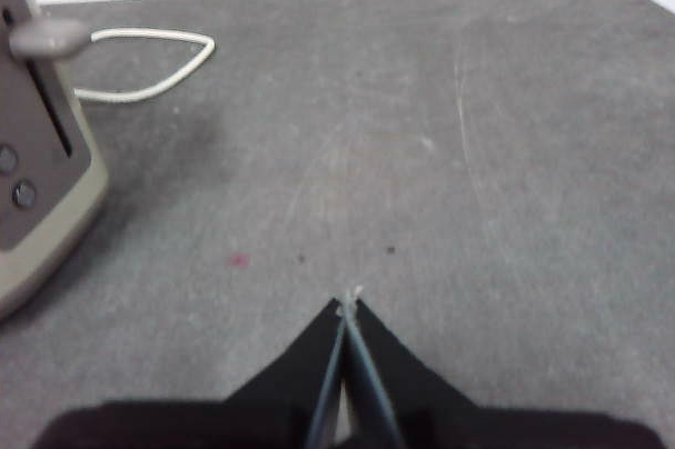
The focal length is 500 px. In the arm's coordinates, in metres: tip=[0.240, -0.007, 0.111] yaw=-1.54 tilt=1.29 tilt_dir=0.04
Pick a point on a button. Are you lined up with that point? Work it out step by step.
Button: pixel (3, 156)
Spot straight below the gripper: below the image
Gap right in the image ≈ -0.160 m
Gap up in the image ≈ 0.106 m
Image right, in the arm's axes = (cos(yaw), sin(yaw)) = (cos(-1.54), sin(-1.54)) = (0.031, -1.000)
Image up, in the arm's axes = (-sin(yaw), cos(yaw)) = (1.000, 0.031)
Move = gap right × image right + gap up × image up = -0.160 × (0.031, -1.000) + 0.106 × (1.000, 0.031) = (0.101, 0.163) m
New position = tip + move = (0.240, -0.007) + (0.101, 0.163) = (0.341, 0.156) m
Length of the move = √(0.101² + 0.163²) = 0.192 m
Lined up (within 0.02 m)? 0.192 ≥ 0.02, so no
